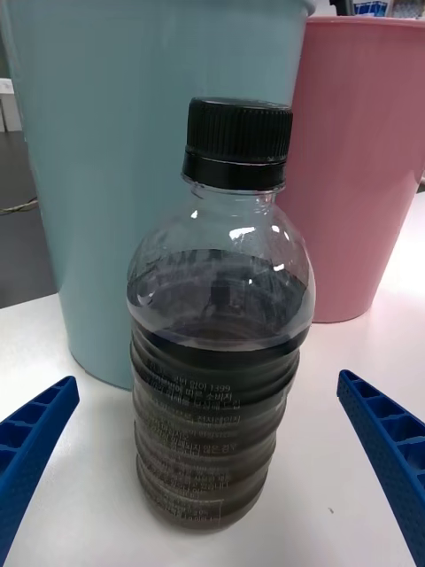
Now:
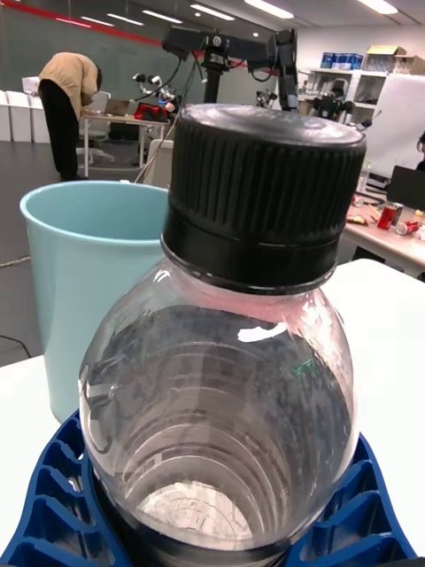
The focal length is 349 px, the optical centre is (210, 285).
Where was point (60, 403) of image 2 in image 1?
[83, 340]
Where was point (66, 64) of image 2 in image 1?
hidden
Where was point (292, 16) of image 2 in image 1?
out of view
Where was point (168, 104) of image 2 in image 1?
hidden
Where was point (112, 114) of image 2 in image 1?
hidden
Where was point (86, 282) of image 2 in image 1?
[105, 78]
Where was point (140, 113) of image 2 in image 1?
hidden
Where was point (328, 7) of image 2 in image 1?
out of view
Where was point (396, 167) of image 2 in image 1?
out of view
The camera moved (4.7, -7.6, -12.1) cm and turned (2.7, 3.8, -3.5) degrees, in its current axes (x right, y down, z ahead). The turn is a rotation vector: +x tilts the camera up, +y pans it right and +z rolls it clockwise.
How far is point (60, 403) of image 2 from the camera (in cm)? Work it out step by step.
Match in image 1: (83, 340)
Lens distortion: small
Without the rotation = (83, 340) rotated by (-2.7, -3.8, 3.5) degrees = (51, 350)
Disparity in y = 350 - 403 = -53 px
Pixels from centre = 350 - 285 = 65 px
Depth = (focal length * move down - pixels from centre * move ahead) / disparity = (349 * (-7.6) - 65 * (-12.1)) / (-53) = (-2652.4 - (-786.5)) / (-53) = -1865.9 / (-53) = 35.2 cm
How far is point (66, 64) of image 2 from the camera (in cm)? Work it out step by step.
Match in image 1: hidden, so can't triangulate
Depth by eye: about 356.5 cm
